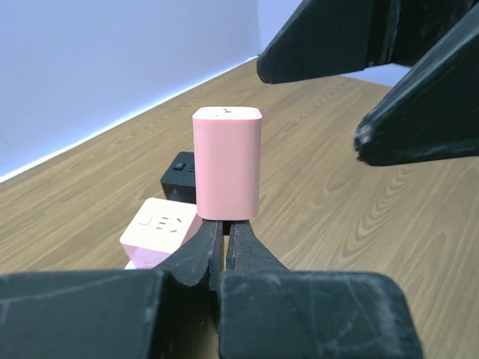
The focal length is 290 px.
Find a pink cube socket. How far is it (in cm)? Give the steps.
Position in the image: (163, 224)
Edge pixels: (127, 254), (187, 203)
Span in the image = sqrt((187 - 127)^2 + (254 - 203)^2) = 79 px
True span ≈ 7.3 cm
Distance = focal length * true span / span in the image = 290 * 7.3 / 79 = 26.8 cm
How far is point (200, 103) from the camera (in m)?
0.649
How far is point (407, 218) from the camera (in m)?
0.366
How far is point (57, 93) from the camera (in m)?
0.525
